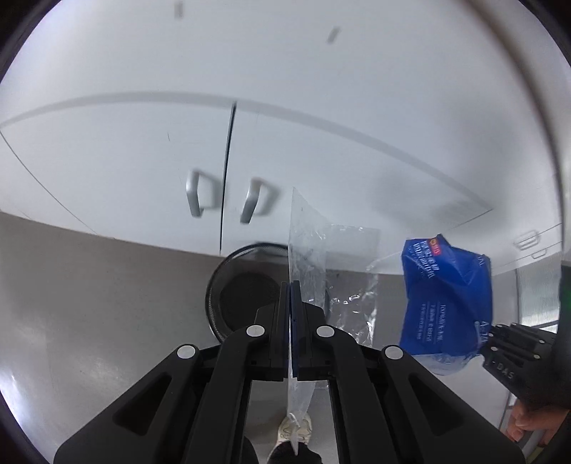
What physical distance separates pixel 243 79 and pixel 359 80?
7.8cm

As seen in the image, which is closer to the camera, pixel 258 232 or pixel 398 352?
pixel 398 352

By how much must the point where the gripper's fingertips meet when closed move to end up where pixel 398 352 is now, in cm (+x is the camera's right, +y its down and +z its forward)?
(4.0, 0.7, -6.7)

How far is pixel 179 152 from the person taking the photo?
0.191 metres

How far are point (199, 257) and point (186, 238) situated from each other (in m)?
0.184

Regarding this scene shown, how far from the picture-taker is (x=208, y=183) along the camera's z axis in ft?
0.814

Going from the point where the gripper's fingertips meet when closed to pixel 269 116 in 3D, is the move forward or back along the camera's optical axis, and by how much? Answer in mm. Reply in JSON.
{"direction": "forward", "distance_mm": 22}

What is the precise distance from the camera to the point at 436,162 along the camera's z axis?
0.180 metres

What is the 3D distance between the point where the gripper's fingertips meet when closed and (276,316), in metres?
0.038

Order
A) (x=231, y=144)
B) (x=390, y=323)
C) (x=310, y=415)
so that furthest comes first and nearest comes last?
1. (x=390, y=323)
2. (x=310, y=415)
3. (x=231, y=144)

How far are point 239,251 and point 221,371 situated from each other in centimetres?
40.9

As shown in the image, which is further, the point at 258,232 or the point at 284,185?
the point at 258,232

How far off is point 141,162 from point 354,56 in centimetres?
23.6

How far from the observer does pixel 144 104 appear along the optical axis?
12.6 centimetres

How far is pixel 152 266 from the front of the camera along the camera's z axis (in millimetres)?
577

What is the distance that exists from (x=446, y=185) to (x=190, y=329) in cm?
68.7

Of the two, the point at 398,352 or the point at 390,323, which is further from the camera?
the point at 390,323

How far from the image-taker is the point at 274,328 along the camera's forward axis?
0.085 meters

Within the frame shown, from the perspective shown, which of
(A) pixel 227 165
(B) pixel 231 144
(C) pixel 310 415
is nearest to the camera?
(B) pixel 231 144

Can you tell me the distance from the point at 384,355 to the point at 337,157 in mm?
178

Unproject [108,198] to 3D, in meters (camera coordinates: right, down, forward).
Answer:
(-0.311, -0.064, 0.278)

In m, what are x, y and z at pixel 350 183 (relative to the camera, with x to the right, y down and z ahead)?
(0.071, -0.060, 0.239)

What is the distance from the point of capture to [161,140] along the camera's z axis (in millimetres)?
172

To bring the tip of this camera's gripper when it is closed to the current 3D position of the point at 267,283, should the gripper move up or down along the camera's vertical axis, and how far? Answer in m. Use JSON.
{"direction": "down", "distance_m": 0.113}

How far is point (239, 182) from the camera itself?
0.248 m

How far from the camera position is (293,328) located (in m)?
0.087

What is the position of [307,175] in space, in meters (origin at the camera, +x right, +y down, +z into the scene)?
(0.020, -0.066, 0.229)
